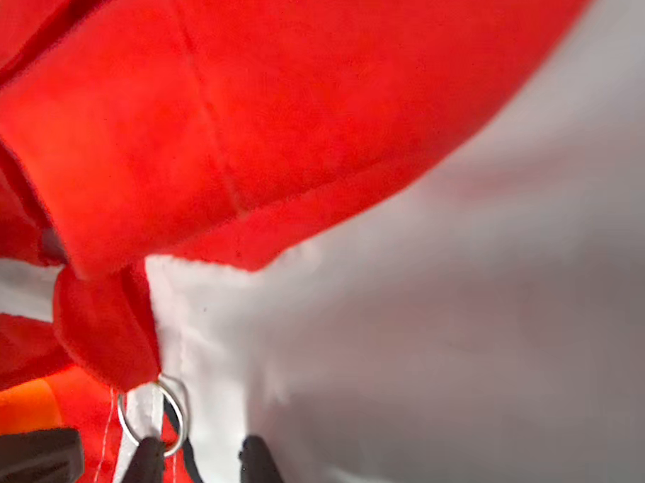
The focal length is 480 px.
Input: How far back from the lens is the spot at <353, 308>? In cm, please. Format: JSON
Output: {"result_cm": 9.9}
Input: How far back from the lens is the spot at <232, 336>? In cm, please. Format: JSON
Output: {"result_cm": 11.1}
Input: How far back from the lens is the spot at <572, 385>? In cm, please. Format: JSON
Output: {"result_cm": 8.5}
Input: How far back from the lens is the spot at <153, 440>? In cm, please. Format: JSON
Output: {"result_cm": 9.1}
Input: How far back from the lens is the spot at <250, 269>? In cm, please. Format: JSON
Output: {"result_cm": 10.6}
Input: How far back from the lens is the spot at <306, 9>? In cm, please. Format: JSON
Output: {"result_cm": 6.2}
